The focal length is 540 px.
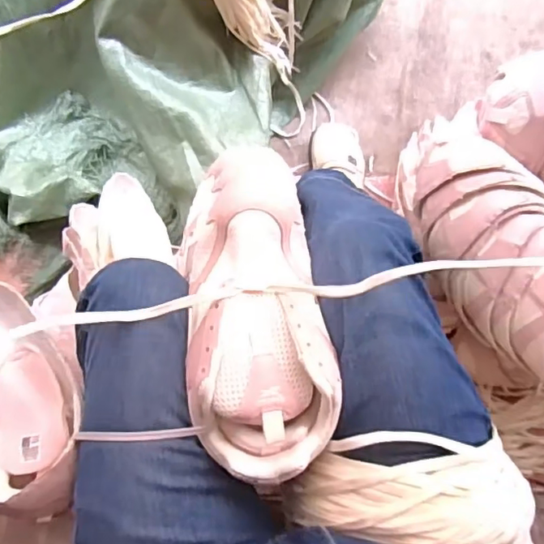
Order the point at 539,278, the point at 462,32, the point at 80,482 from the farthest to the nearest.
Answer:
the point at 462,32 > the point at 539,278 > the point at 80,482

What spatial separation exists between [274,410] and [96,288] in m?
0.20

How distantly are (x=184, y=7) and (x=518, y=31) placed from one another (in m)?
0.65

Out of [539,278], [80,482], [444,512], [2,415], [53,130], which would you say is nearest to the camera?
[444,512]

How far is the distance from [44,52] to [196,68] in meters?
0.26

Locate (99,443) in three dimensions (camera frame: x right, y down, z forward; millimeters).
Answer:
(-139, 136, 426)

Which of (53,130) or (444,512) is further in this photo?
(53,130)

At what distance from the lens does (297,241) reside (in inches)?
18.79

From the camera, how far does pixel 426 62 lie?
3.271ft

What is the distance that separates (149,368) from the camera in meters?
0.42

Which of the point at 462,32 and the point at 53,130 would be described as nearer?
the point at 53,130

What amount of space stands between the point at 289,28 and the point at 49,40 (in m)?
0.39

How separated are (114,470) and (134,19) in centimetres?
63.5

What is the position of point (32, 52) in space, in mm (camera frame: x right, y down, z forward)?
(-394, -359, 841)

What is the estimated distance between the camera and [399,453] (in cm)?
42.4

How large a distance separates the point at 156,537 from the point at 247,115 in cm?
61.0

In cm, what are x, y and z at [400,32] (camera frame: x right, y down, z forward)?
(24.2, -45.5, 101.2)

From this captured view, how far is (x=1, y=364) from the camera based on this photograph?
1.771ft

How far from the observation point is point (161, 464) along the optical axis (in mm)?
415

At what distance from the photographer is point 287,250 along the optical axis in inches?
18.23

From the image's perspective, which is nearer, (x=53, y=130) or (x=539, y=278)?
(x=539, y=278)

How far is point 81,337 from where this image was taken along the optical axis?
1.564 ft

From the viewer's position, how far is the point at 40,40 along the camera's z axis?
2.741 ft
